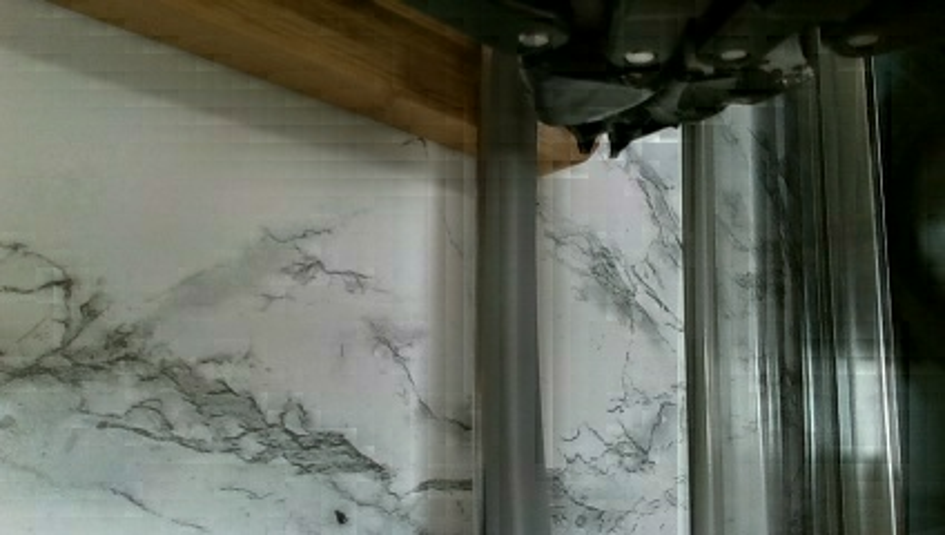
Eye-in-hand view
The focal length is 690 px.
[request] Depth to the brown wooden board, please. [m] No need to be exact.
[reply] 0.19 m.
